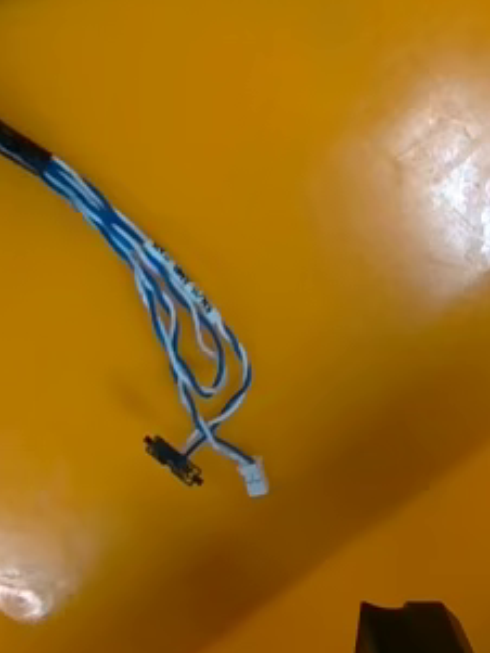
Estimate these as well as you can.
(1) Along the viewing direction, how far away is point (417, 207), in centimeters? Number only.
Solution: 18.9
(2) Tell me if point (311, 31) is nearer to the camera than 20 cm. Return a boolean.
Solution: True
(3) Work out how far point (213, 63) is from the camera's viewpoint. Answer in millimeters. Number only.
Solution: 168
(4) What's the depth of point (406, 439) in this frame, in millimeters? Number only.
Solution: 215
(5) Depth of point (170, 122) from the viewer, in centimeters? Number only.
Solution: 17.1
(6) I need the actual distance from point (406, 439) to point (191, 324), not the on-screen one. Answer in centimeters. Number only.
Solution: 6.2
